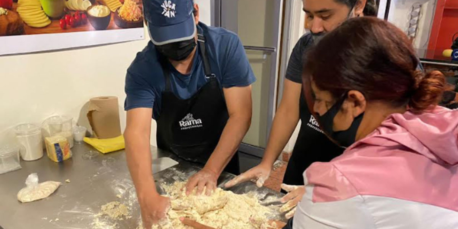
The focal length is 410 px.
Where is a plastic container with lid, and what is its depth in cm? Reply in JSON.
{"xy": [29, 141], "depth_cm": 185.4}
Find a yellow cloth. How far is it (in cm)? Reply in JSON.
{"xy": [107, 144], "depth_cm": 200.7}
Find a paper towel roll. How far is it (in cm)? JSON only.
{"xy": [104, 117], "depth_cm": 208.6}
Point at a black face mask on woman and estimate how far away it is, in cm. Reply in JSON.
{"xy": [340, 134], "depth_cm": 117.5}
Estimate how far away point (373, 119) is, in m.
1.07
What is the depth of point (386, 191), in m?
0.96
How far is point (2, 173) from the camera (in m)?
1.75
